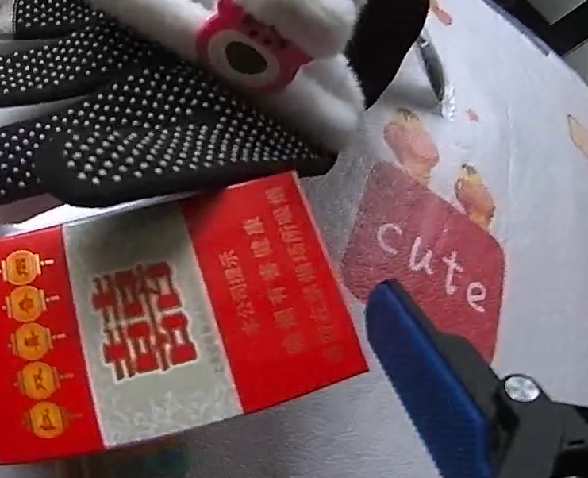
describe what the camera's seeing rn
A red and silver box with Chinese characters lies beside a black dotted glove with white fluffy trim, on a pale surface printed with a red patch that says "cute", with a blue and black gripper finger at the lower right.

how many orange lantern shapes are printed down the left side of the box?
Five lanterns

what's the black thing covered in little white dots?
A grip glove

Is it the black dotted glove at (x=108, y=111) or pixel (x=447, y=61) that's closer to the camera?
The black dotted glove at (x=108, y=111).

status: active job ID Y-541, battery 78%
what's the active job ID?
The active job ID is Y-541.

